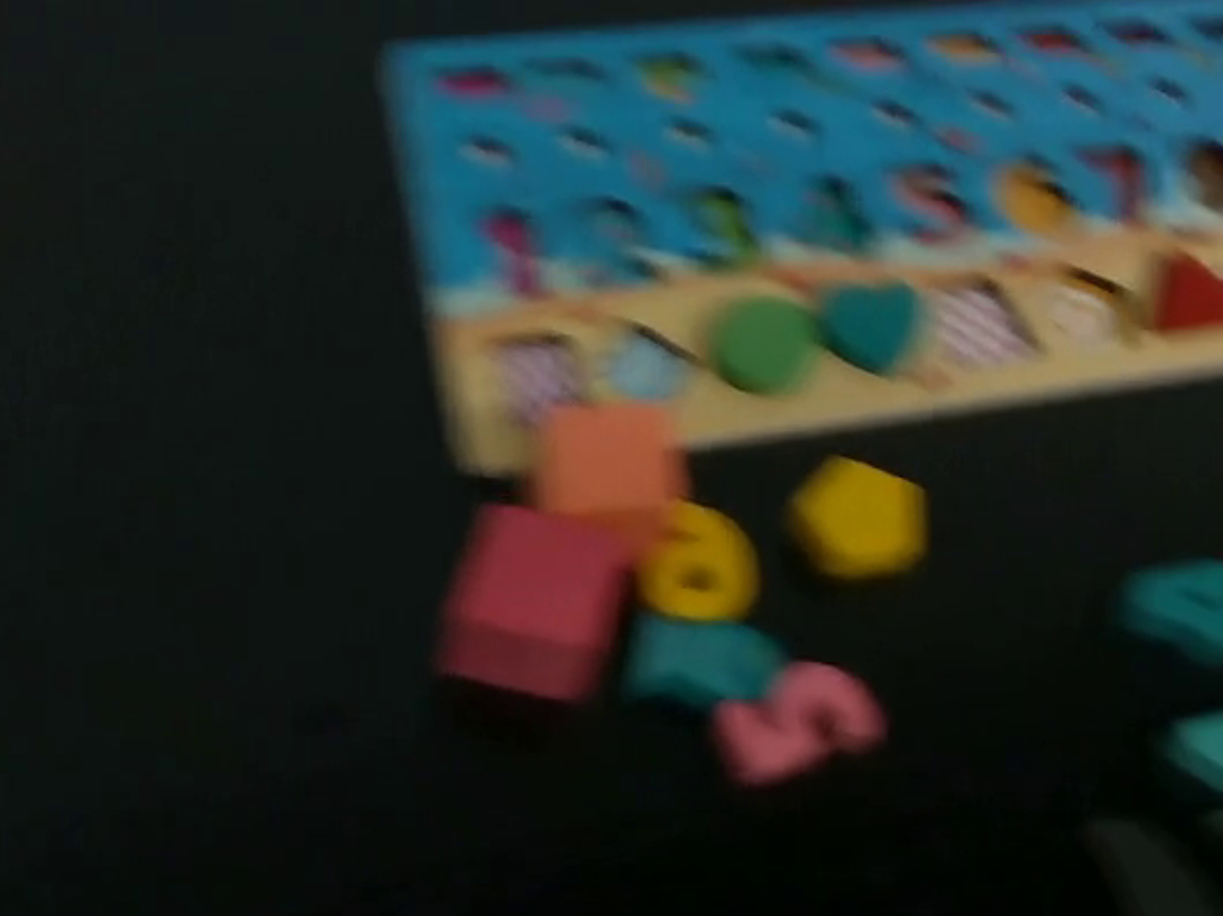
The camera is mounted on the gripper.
**Check whether the width of the pink cube at column 531, row 610 is under 2cm. Answer yes or no.**
no

**Out of the board and the pink cube at column 531, row 610, which one is the farther away?**
the board

**Work out how far the yellow pentagon at column 854, row 515 is from the camera's viewpoint.**
44.4cm

**Give an estimate of the distance between the yellow pentagon at column 854, row 515 and the board at column 771, row 227.**
12.7cm

